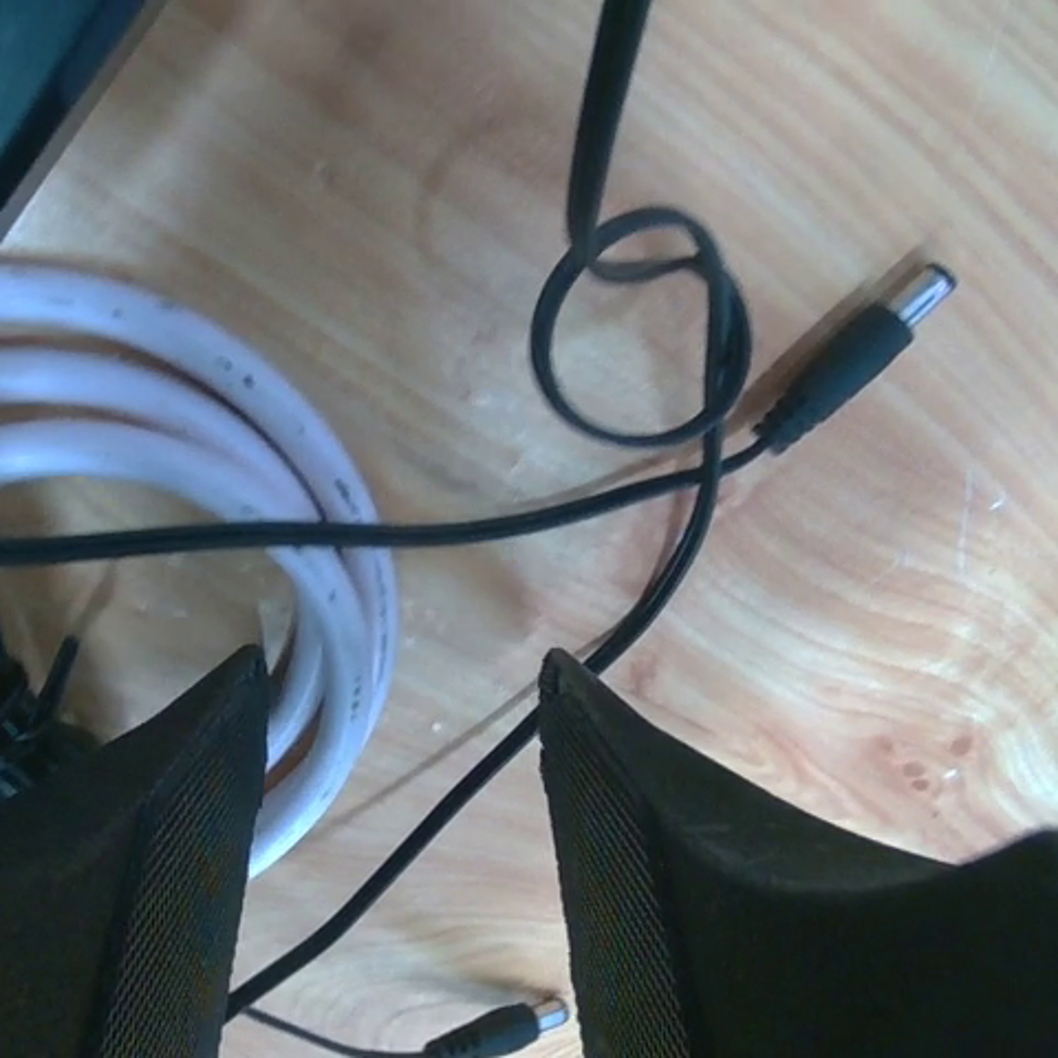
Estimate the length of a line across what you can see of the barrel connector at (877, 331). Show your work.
Real size ≈ 3.8 cm
Edges: (763, 446), (942, 267)
Size in pixels = √((942 - 763)² + (446 - 267)²) = 253 px
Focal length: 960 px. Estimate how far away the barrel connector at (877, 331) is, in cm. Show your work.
Depth = focal length · real size / size in pixels = 960 · 3.8 / 253 = 14.4 cm
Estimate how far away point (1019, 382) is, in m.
0.156
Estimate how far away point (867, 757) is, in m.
0.189
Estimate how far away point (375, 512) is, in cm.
14.2
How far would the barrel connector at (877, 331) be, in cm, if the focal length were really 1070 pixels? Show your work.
Depth = focal length · real size / size in pixels = 1070 · 3.8 / 253 = 16.1 cm
